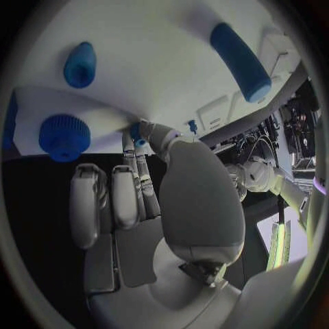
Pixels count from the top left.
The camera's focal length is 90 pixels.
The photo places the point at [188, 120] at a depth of 0.151 m.
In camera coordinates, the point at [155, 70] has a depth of 0.050 m.
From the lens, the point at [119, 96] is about 0.061 m away.
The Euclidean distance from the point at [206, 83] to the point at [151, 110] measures 0.064 m.
